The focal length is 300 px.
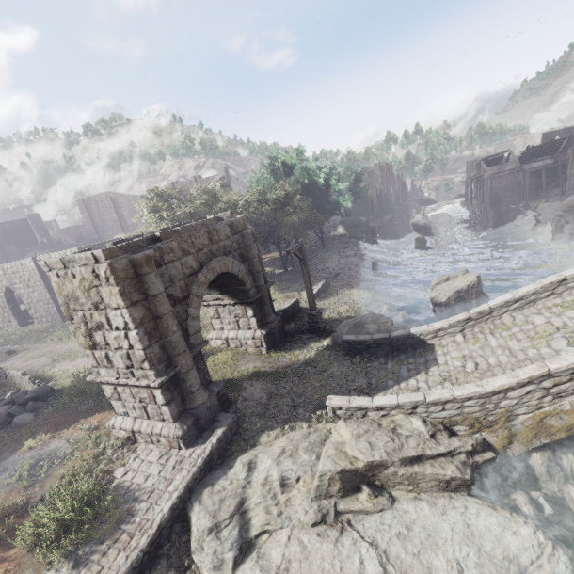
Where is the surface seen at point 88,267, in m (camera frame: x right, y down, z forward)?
(-5.02, -0.49, 7.68)

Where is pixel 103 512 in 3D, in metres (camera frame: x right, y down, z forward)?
(-4.46, 5.49, 7.38)

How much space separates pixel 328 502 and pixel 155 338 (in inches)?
241

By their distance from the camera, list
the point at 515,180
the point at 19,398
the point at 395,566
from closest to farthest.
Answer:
the point at 395,566
the point at 19,398
the point at 515,180

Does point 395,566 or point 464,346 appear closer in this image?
point 395,566

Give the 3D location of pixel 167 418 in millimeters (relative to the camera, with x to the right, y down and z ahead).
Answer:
(-3540, 3872, 8916)

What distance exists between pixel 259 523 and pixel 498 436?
6.44 meters

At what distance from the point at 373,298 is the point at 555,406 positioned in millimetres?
14559

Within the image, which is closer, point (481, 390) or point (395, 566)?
point (395, 566)

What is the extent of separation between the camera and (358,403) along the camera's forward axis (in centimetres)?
886

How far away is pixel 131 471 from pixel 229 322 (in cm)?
688

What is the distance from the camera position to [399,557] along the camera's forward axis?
6.21 meters

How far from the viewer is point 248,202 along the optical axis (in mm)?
26281

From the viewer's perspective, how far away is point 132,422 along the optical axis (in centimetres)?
955

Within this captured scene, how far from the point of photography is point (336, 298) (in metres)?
21.1

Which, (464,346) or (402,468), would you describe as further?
(464,346)

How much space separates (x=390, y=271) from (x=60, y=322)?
97.6 ft

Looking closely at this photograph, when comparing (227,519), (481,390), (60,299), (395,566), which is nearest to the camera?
(395,566)

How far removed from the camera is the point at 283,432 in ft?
31.0

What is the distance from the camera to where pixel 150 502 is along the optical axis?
749cm

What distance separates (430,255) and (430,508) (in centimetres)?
3065

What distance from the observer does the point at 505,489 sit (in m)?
7.54

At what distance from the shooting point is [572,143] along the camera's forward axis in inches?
2117
